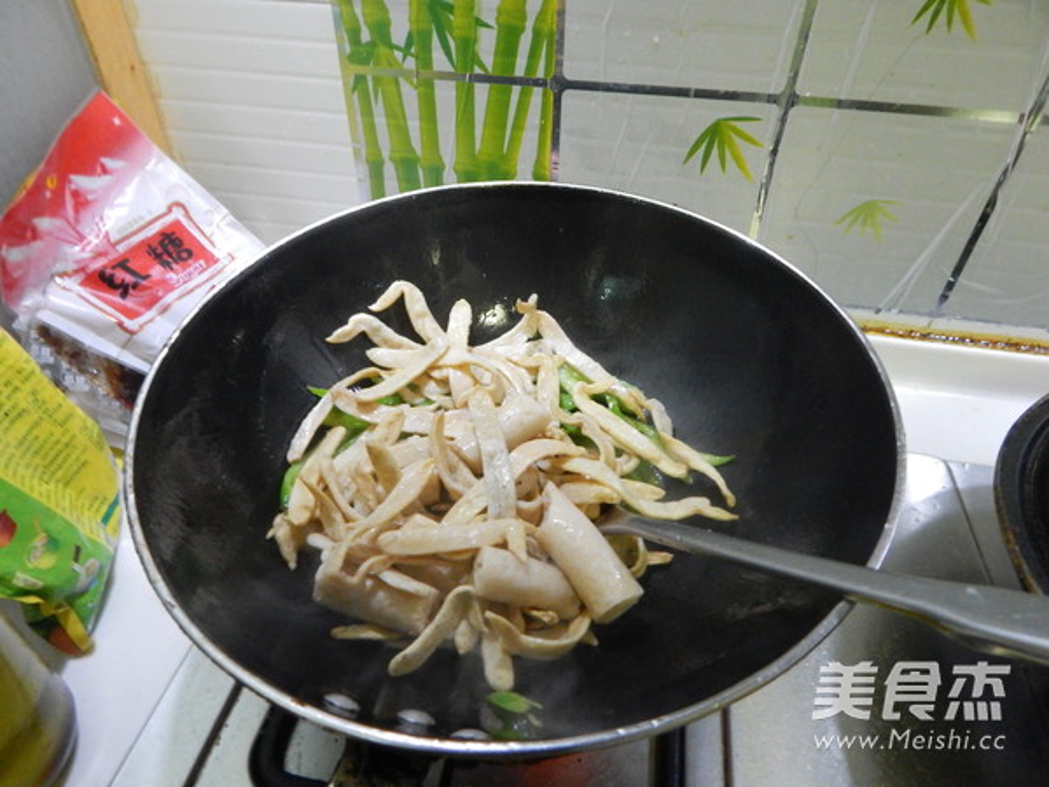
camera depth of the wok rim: 0.34 m
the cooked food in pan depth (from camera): 0.45 m
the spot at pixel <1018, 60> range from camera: 0.49 m
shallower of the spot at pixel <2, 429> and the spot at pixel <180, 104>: The spot at pixel <2, 429>
